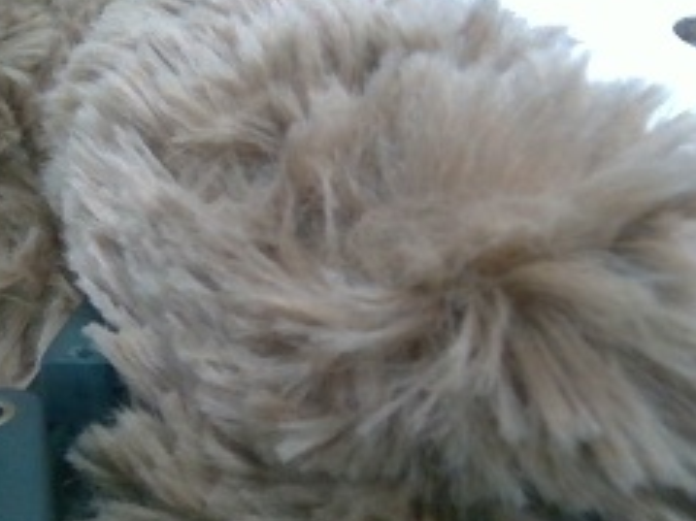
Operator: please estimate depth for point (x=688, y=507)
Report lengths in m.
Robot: 0.065 meters, roughly.
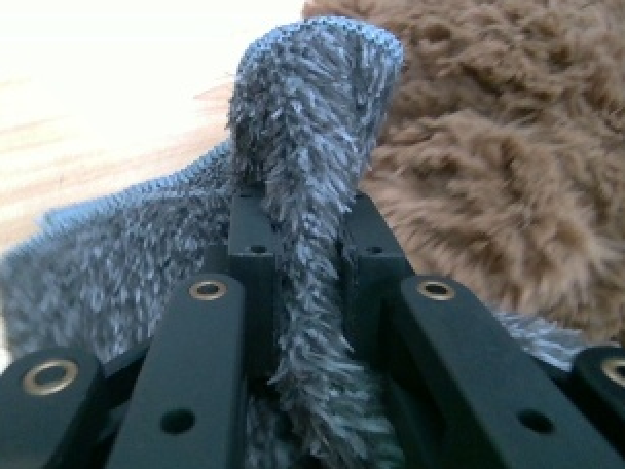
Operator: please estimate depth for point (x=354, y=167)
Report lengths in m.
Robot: 0.101 meters, roughly.
